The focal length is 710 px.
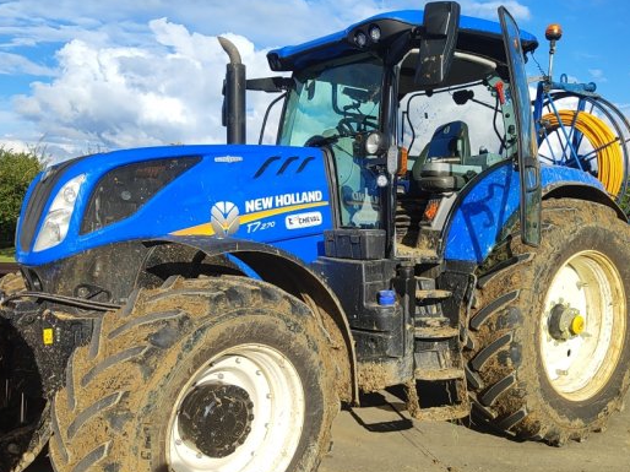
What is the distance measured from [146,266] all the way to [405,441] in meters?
2.12

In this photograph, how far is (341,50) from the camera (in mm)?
4580

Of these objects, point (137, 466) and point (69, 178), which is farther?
point (69, 178)

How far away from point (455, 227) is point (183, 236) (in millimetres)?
1854

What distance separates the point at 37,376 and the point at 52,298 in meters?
0.34

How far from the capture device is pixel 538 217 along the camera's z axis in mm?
4025

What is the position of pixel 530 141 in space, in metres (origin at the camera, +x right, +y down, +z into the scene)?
(1.23, -0.54, 4.00)

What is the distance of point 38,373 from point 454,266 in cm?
253

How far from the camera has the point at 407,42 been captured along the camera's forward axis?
13.4 feet

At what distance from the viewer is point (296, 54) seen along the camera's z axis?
15.8ft

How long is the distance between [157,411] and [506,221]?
2.69m

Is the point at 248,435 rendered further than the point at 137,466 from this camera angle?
Yes

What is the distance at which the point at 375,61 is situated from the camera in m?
4.37

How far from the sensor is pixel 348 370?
12.1 feet

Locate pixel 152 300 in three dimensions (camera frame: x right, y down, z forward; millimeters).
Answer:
(-654, 265, 2932)

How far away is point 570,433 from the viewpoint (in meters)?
4.43

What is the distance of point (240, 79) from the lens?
482cm

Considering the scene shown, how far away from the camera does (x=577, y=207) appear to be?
4683 millimetres

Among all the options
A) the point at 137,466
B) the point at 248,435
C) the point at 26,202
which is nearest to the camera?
the point at 137,466

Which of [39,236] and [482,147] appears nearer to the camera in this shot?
[39,236]

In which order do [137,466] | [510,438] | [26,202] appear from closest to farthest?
[137,466] < [26,202] < [510,438]

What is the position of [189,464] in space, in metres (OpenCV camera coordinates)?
(-0.54, 0.98, 3.07)

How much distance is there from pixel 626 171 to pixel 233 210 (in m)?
3.73
